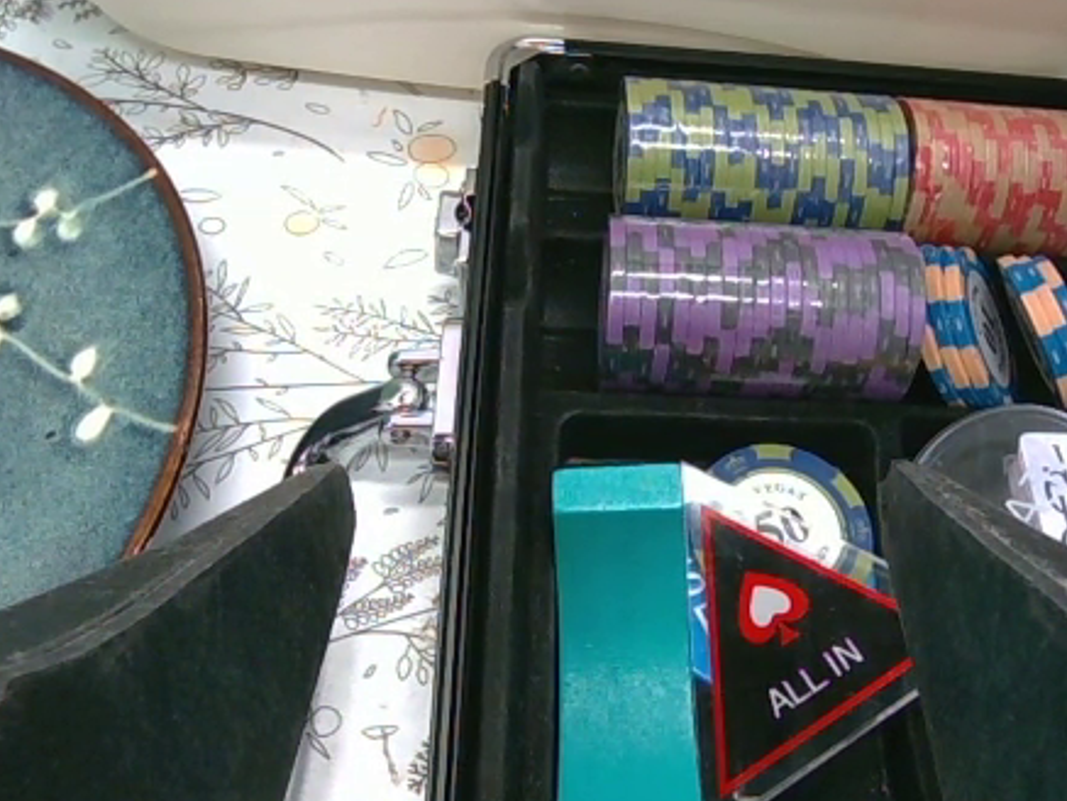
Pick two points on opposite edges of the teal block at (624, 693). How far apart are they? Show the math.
Real size ≈ 2.4 cm
Edges: (560, 693), (692, 693)
Size in the image = 692 - 560 = 132 px
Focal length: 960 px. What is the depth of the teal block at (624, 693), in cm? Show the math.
Depth = focal length · real size / size in the image = 960 · 2.4 / 132 = 17.5 cm
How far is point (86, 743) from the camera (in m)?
0.08
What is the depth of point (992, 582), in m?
0.10
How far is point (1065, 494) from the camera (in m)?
0.20
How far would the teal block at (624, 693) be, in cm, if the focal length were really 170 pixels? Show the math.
Depth = focal length · real size / size in the image = 170 · 2.4 / 132 = 3.1 cm
